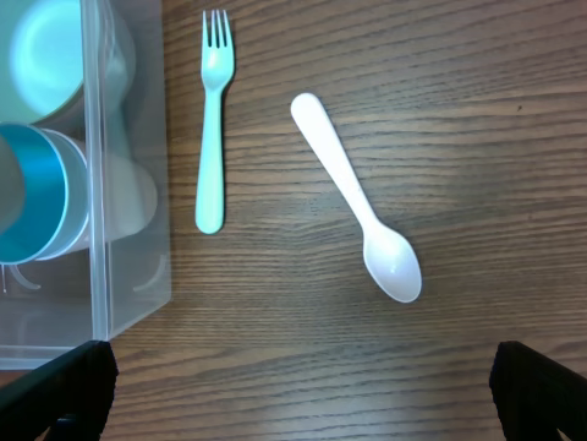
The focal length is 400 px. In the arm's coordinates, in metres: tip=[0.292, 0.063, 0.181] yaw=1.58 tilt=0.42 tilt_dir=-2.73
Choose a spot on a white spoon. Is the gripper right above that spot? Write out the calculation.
White spoon: pixel (389, 255)
Going straight down, the gripper lands at: (345, 256)
Gap right in the image ≈ 0.031 m
Gap up in the image ≈ 0.004 m
Image right, in the arm's axes = (cos(yaw), sin(yaw)) = (cos(1.58), sin(1.58)) = (-0.009, 1.000)
Image up, in the arm's axes = (-sin(yaw), cos(yaw)) = (-1.000, -0.009)
Move = gap right · image right + gap up · image up = 0.031 · (-0.009, 1.000) + 0.004 · (-1.000, -0.009) = (-0.004, 0.031) m
Target = tip + move = (0.292, 0.063) + (-0.004, 0.031) = (0.288, 0.094) m
Distance to move = √((-0.004)² + 0.031²) = 0.031 m
Lined up (within 0.02 m)? 0.031 ≥ 0.02, so no
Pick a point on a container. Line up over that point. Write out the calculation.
Container: pixel (38, 306)
Going straight down, the gripper lands at: (345, 256)
Gap right in the image ≈ -0.253 m
Gap up in the image ≈ -0.049 m
Image right, in the arm's axes = (cos(yaw), sin(yaw)) = (cos(1.58), sin(1.58)) = (-0.009, 1.000)
Image up, in the arm's axes = (-sin(yaw), cos(yaw)) = (-1.000, -0.009)
Move = gap right · image right + gap up · image up = -0.253 · (-0.009, 1.000) + (-0.049) · (-1.000, -0.009) = (0.051, -0.253) m
Target = tip + move = (0.292, 0.063) + (0.051, -0.253) = (0.343, -0.190) m
Distance to move = √(0.051² + (-0.253)²) = 0.258 m
Lined up before the move (within 0.02 m)? 0.258 ≥ 0.02, so no
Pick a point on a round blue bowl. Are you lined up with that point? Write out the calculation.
Round blue bowl: pixel (14, 249)
Going straight down, the gripper lands at: (345, 256)
Gap right in the image ≈ -0.163 m
Gap up in the image ≈ 0.014 m
Image right, in the arm's axes = (cos(yaw), sin(yaw)) = (cos(1.58), sin(1.58)) = (-0.009, 1.000)
Image up, in the arm's axes = (-sin(yaw), cos(yaw)) = (-1.000, -0.009)
Move = gap right · image right + gap up · image up = -0.163 · (-0.009, 1.000) + 0.014 · (-1.000, -0.009) = (-0.013, -0.163) m
Target = tip + move = (0.292, 0.063) + (-0.013, -0.163) = (0.279, -0.100) m
Distance to move = √((-0.013)² + (-0.163)²) = 0.164 m
Lined up (within 0.02 m)? 0.164 ≥ 0.02, so no
